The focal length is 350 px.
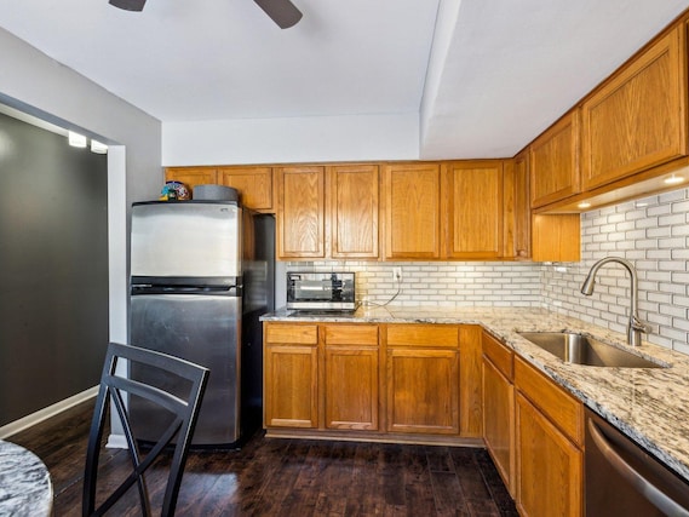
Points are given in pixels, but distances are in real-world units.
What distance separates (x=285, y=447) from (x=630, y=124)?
2.69m

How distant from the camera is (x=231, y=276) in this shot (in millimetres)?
2441

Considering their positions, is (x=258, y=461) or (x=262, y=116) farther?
(x=262, y=116)

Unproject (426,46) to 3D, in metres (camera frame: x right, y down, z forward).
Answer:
(0.44, -1.12, 1.85)

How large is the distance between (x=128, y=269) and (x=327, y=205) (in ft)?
4.92

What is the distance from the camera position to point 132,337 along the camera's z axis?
250 centimetres

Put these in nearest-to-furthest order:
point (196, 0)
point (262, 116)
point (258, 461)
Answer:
point (196, 0) → point (258, 461) → point (262, 116)

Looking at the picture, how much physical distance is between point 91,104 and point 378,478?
2.95m

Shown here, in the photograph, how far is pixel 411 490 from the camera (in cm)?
199

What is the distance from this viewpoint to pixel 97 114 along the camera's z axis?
2.38 meters

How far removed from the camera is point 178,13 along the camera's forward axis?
168cm

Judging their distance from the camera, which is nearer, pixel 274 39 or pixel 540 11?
pixel 540 11

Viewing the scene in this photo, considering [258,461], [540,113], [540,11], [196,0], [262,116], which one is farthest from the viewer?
[262,116]

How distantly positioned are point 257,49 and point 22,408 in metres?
3.16

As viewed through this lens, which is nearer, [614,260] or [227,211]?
[614,260]

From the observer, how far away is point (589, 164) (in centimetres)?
166

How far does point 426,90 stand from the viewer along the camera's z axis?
2.14m

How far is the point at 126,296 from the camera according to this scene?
2566mm

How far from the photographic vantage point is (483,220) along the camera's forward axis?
2.71 metres

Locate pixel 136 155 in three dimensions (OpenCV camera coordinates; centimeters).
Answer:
(-155, -77, 270)

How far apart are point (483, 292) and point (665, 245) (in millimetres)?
1442

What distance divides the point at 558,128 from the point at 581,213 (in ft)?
2.27

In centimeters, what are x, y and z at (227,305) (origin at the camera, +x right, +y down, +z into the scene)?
(-80, 32, 244)
